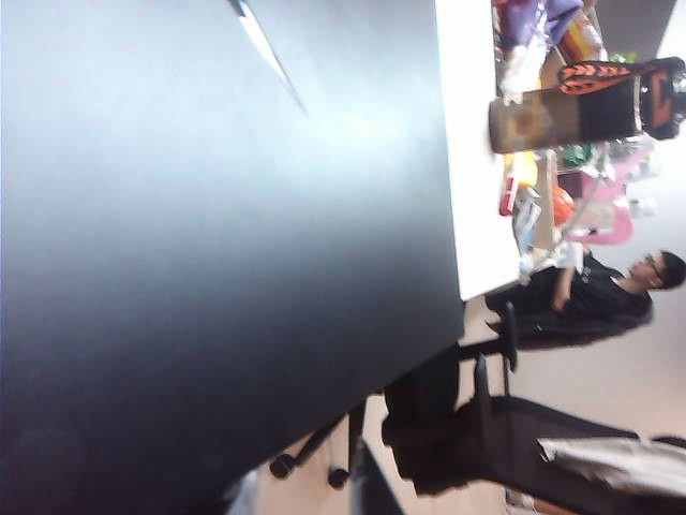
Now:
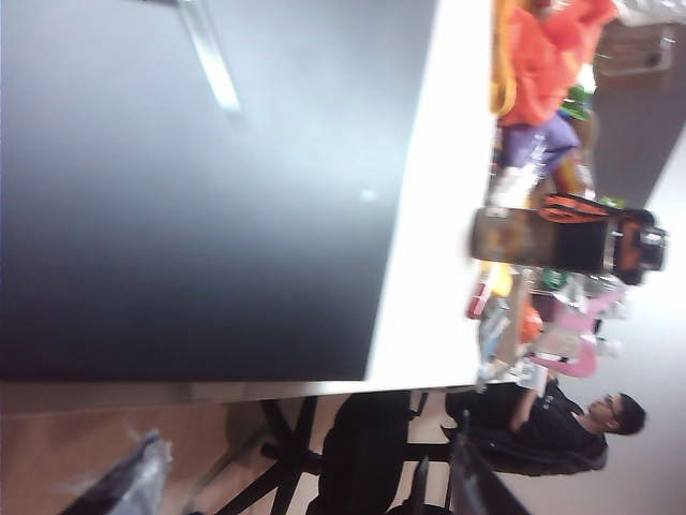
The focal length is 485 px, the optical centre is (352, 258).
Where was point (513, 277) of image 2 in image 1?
[538, 163]
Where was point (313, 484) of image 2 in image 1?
[381, 403]
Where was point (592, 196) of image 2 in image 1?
[606, 57]
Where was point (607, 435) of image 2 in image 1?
[650, 291]
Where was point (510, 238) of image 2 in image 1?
[529, 123]
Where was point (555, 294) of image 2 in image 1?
[583, 169]
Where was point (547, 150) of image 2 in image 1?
[548, 19]
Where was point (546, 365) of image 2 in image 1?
[580, 241]
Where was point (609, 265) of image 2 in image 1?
[640, 125]
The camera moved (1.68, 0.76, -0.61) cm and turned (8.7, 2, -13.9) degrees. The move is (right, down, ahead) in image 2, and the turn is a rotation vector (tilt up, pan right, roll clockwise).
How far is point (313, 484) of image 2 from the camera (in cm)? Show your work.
Match in image 1: (381, 403)
Lens distortion: small
Corrected for the turn = (381, 403) rotated by (-8.7, -2, 13.9) degrees = (318, 488)
Parallax in x = 318 - 313 = 5 px, too small to triangulate
Depth ≈ 194.7 cm
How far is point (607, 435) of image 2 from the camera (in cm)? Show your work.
Match in image 1: (650, 291)
Lens distortion: small
Corrected for the turn = (650, 291) rotated by (-8.7, -2, 13.9) degrees = (611, 435)
Parallax in x = 611 - 607 = 4 px, too small to triangulate
Depth ≈ 295.5 cm
